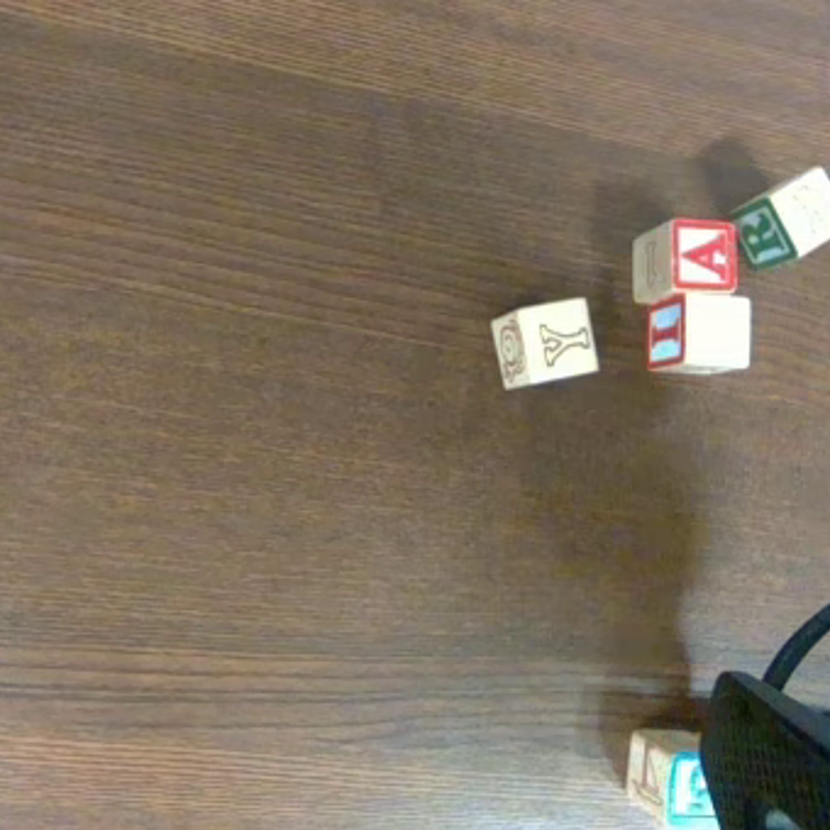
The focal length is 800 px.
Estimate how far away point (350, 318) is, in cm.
33.3
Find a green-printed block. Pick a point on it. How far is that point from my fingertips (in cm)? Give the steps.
Where the fingertips would meet: at (333, 721), depth ≈ 9.5 cm
Green-printed block: at (760, 230), depth ≈ 34.8 cm
Forward = object depth - fingertip depth = 34.8 - 9.5 = 25.3 cm
Right of the fingertips ≈ 18.6 cm
Down from the fingertips ≈ -12.7 cm
Distance = √(forward² + right² + down²) = √(25.3² + 18.6² + (-12.7)²) = 33.9 cm
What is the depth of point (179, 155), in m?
0.322
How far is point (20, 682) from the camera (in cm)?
30.6
